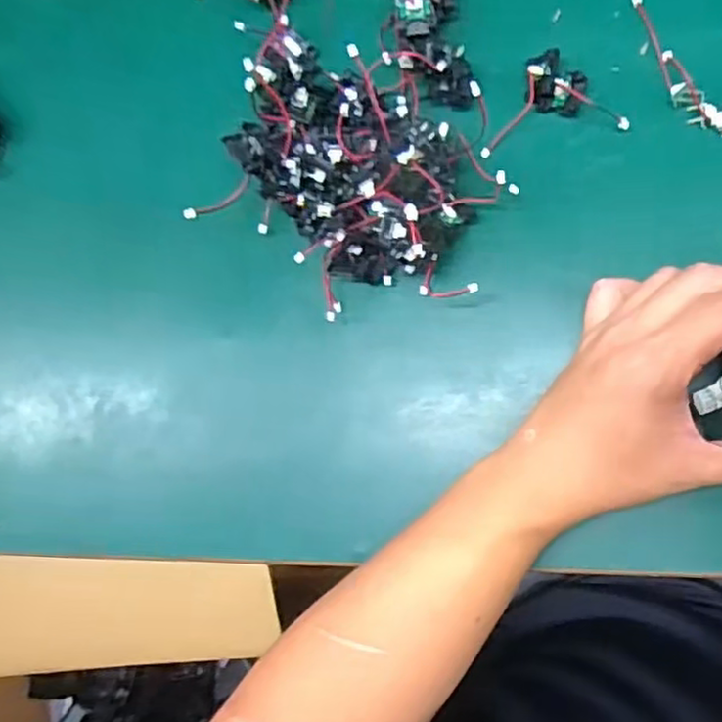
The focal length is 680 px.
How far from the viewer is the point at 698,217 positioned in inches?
14.28

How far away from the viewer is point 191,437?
0.446 meters

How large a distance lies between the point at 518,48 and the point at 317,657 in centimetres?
34.3

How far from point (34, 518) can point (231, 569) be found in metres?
0.394

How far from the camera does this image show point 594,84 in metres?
0.380

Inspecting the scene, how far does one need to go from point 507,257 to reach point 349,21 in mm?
159

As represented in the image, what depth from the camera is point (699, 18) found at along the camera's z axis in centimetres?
36.8

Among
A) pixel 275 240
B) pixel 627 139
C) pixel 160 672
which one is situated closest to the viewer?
pixel 627 139

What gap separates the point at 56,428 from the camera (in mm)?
471

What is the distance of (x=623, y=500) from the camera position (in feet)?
1.044

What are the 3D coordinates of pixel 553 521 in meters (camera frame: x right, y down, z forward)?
(0.096, 0.080, 0.322)

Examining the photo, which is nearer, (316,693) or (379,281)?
(316,693)

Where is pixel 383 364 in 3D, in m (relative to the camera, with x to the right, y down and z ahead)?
(0.015, 0.004, 0.413)

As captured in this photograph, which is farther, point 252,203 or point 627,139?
point 252,203

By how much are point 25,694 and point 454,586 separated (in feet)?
1.928

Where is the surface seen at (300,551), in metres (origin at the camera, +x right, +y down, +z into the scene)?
(-0.037, 0.121, 0.431)

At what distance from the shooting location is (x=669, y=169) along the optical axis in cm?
36.8

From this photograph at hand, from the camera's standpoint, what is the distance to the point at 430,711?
0.342 meters

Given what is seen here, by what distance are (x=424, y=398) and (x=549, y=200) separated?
0.428 feet

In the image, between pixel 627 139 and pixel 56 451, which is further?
pixel 56 451

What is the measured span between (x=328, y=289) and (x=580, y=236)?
0.145 metres

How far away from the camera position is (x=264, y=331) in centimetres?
44.0

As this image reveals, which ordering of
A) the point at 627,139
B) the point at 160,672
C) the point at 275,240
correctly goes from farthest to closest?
the point at 160,672 → the point at 275,240 → the point at 627,139
